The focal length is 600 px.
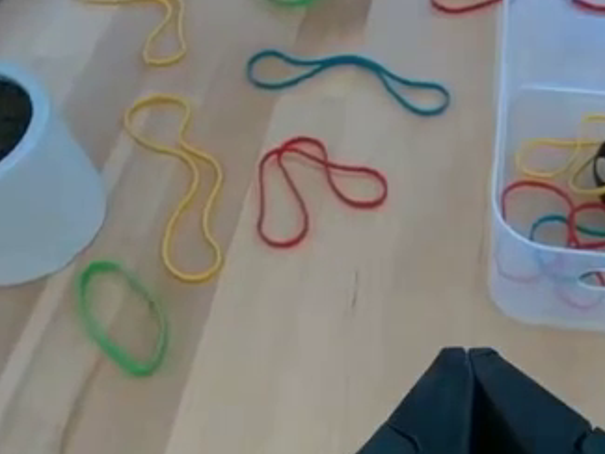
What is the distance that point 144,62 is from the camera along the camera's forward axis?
44.7 cm

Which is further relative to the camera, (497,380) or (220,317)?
(220,317)

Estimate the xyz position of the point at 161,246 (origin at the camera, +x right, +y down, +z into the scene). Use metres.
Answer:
(-0.077, 0.012, 0.352)

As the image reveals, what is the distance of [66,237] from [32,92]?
7.5 centimetres

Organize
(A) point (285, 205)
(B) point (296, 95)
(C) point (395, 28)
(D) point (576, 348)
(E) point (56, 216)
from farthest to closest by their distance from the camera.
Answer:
1. (C) point (395, 28)
2. (B) point (296, 95)
3. (A) point (285, 205)
4. (E) point (56, 216)
5. (D) point (576, 348)

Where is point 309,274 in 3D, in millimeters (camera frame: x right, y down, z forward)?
(5, 26, 327)

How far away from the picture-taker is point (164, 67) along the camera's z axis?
0.441m

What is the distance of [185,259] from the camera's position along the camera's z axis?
1.130ft

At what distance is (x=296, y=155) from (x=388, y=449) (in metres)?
0.321

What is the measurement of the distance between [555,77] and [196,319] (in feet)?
0.908

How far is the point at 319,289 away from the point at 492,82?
0.623 ft

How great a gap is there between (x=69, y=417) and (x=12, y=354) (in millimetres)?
51

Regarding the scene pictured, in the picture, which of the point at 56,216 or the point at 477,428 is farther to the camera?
the point at 56,216

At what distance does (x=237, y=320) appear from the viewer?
1.039 ft

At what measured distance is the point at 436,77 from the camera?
404 mm

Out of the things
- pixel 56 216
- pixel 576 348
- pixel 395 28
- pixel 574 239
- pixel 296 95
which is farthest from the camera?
pixel 395 28

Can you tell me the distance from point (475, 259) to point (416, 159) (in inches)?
3.10

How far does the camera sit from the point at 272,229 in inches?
13.69

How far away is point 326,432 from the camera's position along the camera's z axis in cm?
27.6

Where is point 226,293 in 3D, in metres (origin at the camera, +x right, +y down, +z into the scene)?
(-0.039, 0.036, 0.328)

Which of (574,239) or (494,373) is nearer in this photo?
(494,373)

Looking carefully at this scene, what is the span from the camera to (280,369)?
0.977 feet

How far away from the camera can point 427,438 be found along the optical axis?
0.221ft
